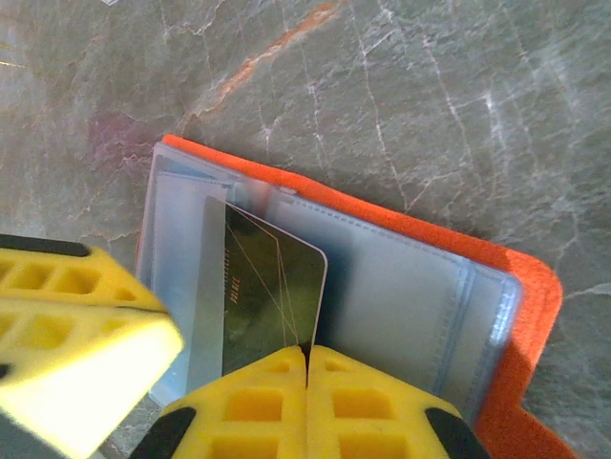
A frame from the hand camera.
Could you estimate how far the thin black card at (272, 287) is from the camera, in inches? Approx. 4.1 in.
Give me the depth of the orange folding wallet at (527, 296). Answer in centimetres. Approx. 7.5 cm.
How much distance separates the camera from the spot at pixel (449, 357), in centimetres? Approx. 8.3 cm.
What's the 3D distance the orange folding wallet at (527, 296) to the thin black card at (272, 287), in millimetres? Approx. 62 mm.
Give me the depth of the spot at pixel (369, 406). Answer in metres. Approx. 0.072 m.
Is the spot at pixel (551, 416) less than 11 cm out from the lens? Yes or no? Yes.
